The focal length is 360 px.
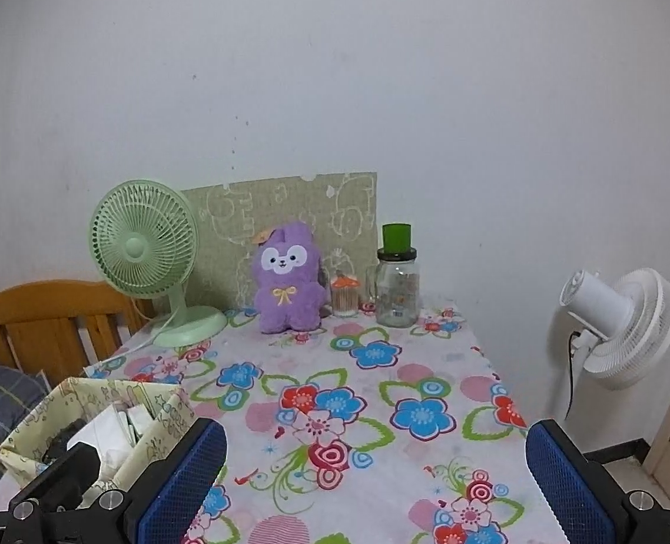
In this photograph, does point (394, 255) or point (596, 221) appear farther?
point (596, 221)

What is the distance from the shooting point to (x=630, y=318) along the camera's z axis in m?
0.56

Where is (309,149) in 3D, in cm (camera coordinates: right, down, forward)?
(-5.7, -25.7, 72.8)

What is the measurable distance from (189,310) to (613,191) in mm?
1049

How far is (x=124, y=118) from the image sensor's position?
71.1 cm

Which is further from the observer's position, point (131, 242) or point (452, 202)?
point (452, 202)

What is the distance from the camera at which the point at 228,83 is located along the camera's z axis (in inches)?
27.16

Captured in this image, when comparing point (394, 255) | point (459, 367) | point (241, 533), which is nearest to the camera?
point (241, 533)

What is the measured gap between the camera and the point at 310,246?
2.396ft

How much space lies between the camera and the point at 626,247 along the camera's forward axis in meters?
0.72

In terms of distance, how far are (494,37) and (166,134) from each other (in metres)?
0.75

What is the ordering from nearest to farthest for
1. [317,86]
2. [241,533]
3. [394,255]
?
[241,533]
[394,255]
[317,86]

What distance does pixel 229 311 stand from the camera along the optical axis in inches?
31.92

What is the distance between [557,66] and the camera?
62.2cm

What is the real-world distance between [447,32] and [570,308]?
2.127 ft

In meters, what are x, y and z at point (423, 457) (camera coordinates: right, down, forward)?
(0.093, 0.198, 0.343)

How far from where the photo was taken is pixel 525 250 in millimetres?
753

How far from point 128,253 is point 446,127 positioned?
654mm

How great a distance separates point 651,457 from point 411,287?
48.54 inches

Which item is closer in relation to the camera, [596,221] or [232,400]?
[232,400]

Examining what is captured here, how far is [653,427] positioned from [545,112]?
1205 mm

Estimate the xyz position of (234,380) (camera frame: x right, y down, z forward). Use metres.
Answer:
(-0.159, 0.162, 0.528)

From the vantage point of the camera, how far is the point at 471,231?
0.75 meters
